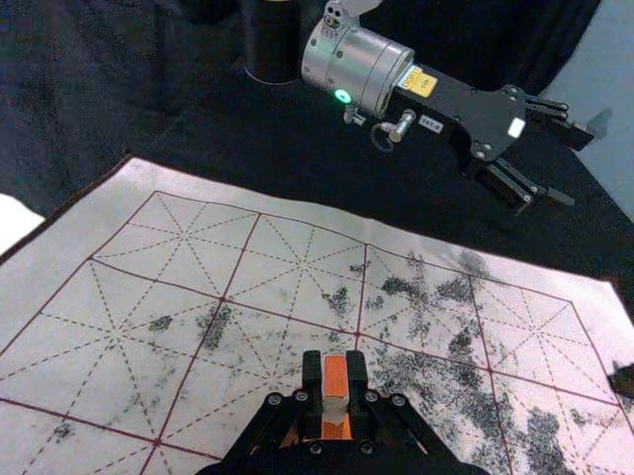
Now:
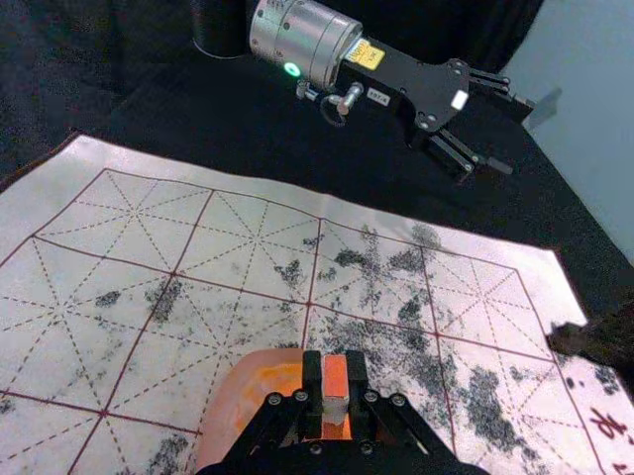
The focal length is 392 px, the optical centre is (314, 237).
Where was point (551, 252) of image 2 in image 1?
[608, 284]
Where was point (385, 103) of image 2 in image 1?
[438, 130]
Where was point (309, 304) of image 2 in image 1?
[358, 334]
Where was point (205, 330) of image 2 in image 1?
[255, 358]
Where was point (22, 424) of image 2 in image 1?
[81, 449]
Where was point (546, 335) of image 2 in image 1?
[608, 376]
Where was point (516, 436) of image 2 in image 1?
out of view
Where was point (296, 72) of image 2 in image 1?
[347, 99]
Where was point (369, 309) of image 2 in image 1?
[418, 341]
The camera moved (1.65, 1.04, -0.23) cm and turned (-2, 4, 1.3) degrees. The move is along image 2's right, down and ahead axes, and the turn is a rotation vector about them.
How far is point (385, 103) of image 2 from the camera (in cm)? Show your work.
In image 1: (438, 130)
Lens distortion: small
With the camera's turn undone = (438, 130) rotated by (2, -4, -1.3) degrees = (407, 115)
Disparity in x = 407 - 385 = 22 px
Pixels from centre = 407 - 314 = 93 px
Depth = (focal length * move right - pixels from centre * move ahead) / disparity = (392 * 1.65 - 93 * (-0.23)) / 22 = (646.8 - (-21.39)) / 22 = 668.19 / 22 = 30.4 cm
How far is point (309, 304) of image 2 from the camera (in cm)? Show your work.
In image 1: (358, 334)
Lens distortion: small
With the camera's turn undone = (358, 334) rotated by (2, -4, -1.3) degrees = (332, 318)
Disparity in x = 332 - 309 = 23 px
Pixels from centre = 332 - 314 = 18 px
Depth = (focal length * move right - pixels from centre * move ahead) / disparity = (392 * 1.65 - 18 * (-0.23)) / 23 = (646.8 - (-4.14)) / 23 = 650.94 / 23 = 28.3 cm
